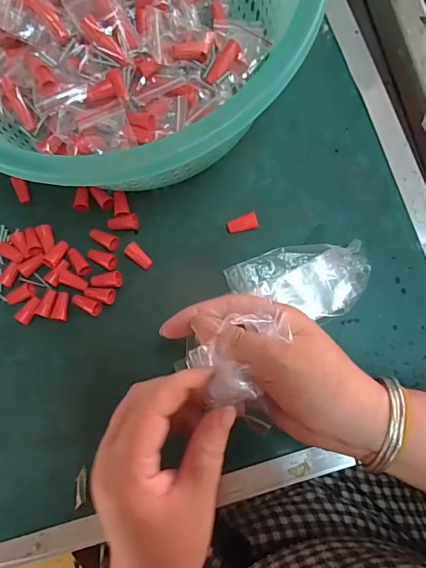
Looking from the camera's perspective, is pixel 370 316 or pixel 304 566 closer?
pixel 304 566

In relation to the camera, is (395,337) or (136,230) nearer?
(395,337)

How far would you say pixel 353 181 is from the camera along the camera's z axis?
33.1 centimetres

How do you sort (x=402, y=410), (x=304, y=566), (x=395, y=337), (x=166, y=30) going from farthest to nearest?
(x=166, y=30), (x=395, y=337), (x=304, y=566), (x=402, y=410)

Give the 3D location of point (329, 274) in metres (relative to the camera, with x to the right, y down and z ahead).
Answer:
(0.086, -0.007, 0.307)

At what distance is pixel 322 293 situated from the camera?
30.7 centimetres

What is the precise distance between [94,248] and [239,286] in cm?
11.9

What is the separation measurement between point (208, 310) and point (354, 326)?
0.401 feet

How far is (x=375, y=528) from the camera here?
0.348m

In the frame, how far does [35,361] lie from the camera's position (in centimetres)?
33.0

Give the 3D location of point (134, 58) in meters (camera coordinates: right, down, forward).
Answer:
(-0.059, -0.172, 0.331)

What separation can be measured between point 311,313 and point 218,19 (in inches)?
10.03

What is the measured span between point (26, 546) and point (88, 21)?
38.7 centimetres

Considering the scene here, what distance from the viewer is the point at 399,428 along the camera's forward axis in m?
0.218

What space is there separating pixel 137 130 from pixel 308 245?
152 mm

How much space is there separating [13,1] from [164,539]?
0.372 meters

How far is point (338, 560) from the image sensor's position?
0.851 ft

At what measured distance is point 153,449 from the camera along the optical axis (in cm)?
21.2

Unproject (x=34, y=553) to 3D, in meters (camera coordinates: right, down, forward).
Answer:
(-0.132, 0.199, 0.296)

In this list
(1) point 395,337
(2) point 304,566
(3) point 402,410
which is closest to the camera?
(3) point 402,410

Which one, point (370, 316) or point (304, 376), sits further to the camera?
point (370, 316)

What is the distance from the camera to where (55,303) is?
32.8cm

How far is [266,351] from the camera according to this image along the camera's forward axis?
0.231m
